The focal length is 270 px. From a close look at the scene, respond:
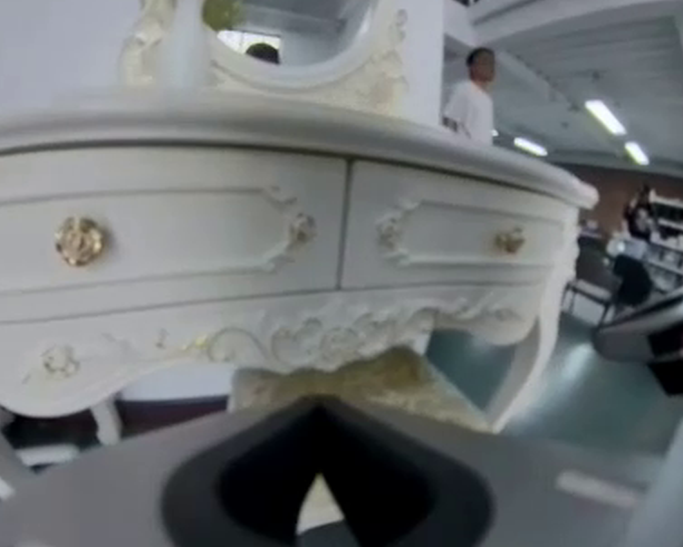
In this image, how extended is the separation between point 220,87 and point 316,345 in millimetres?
518

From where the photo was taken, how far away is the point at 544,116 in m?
3.863

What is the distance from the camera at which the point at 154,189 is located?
0.155 meters

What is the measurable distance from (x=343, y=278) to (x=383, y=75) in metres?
0.577

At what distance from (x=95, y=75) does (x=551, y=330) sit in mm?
1023

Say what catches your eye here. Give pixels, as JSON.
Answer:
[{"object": "stool cushion", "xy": [341, 383]}]

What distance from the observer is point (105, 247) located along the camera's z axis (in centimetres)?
14.8

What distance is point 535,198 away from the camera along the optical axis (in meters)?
0.297

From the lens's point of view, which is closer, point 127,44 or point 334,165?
point 334,165

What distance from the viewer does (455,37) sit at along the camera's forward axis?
2.144 m

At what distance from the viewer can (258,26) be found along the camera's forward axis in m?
0.438

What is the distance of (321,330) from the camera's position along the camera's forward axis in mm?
252

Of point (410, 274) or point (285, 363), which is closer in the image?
point (285, 363)

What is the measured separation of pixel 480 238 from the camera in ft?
0.959

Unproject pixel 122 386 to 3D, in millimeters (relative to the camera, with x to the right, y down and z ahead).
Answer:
(-182, 98, 180)

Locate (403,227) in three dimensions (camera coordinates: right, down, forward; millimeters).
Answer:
(59, -44, 256)

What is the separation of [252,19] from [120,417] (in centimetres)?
107.4

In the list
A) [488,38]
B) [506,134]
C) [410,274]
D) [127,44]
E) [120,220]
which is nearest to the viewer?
[120,220]
